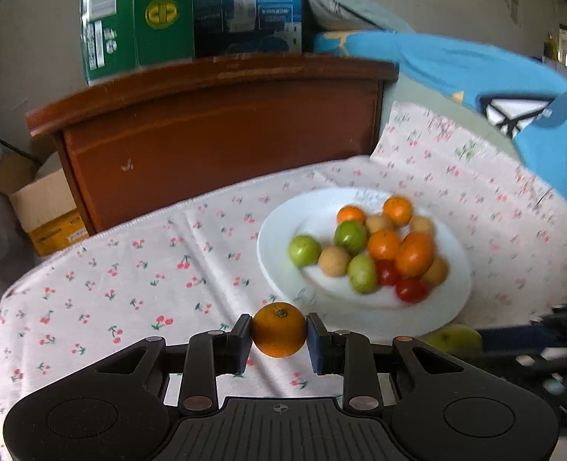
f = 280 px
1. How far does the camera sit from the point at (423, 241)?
20.8 centimetres
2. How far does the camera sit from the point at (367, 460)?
3.9 centimetres
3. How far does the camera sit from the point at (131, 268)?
24.5 centimetres
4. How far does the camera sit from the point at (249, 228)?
29.3 centimetres
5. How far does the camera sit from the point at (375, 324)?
18.5 centimetres
